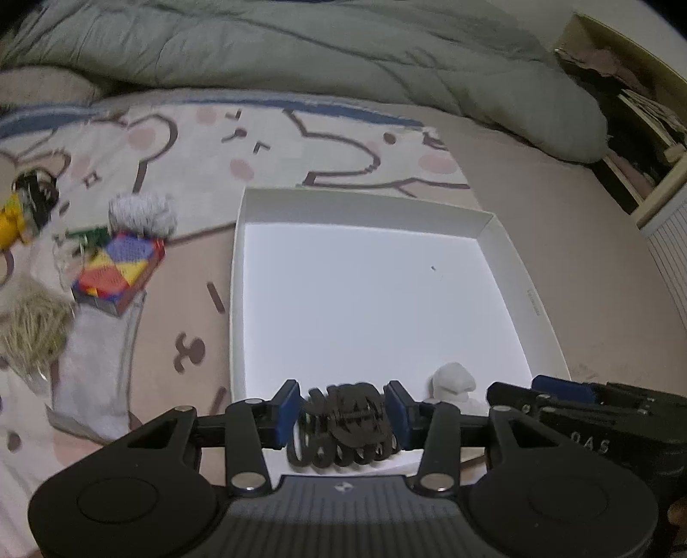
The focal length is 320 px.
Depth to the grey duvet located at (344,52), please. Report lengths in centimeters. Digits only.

51.6

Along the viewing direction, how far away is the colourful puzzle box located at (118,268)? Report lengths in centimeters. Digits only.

23.6

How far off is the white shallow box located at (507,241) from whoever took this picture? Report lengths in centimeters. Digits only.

35.8

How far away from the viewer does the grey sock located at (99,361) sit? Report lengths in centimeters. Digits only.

20.0

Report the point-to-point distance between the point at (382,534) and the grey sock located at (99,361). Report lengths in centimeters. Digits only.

25.3

